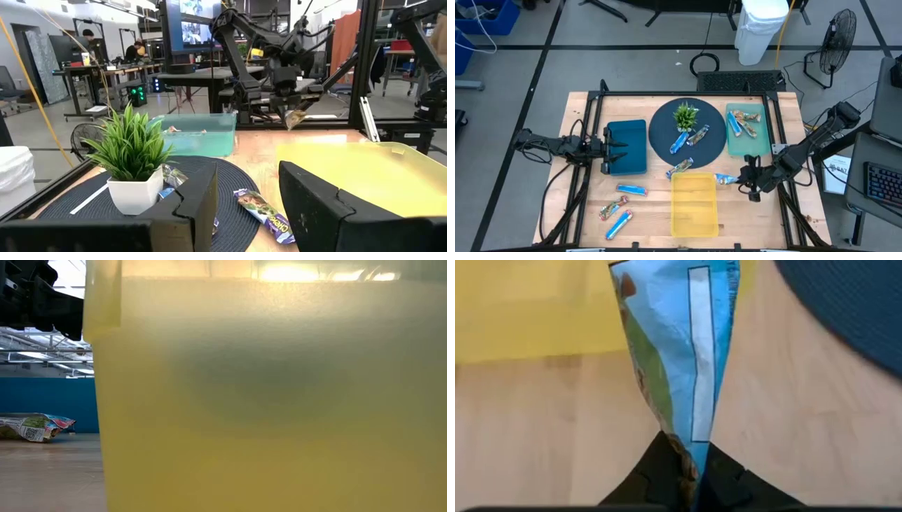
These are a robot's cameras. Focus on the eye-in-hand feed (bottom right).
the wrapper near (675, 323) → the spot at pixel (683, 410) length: 2 cm
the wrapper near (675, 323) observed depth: 8 cm
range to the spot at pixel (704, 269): 8 cm
